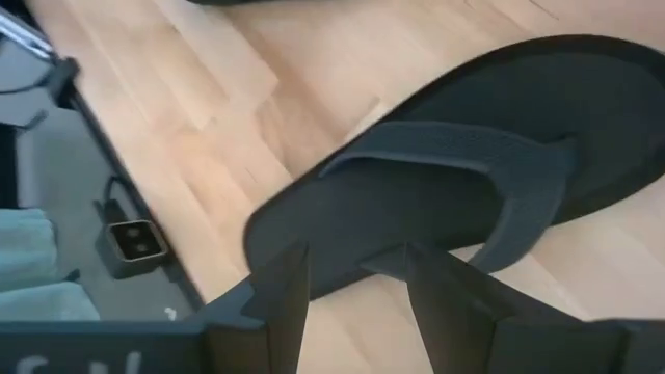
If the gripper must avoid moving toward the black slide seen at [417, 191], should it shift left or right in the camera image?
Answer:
left
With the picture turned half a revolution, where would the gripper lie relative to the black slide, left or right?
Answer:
right
